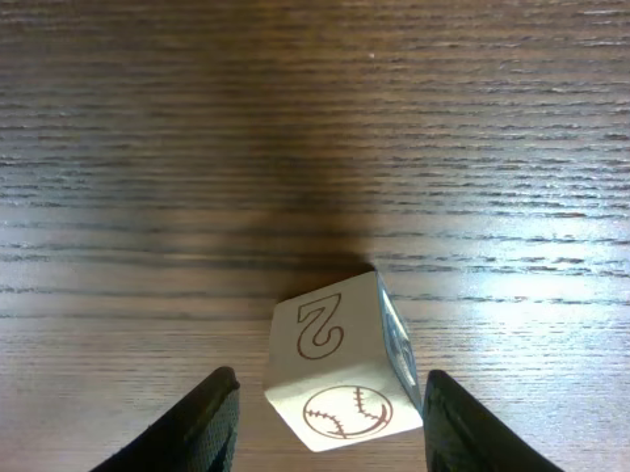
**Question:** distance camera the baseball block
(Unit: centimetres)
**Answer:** About 9.0 cm.

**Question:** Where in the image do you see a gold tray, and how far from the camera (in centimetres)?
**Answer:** I don't see a gold tray.

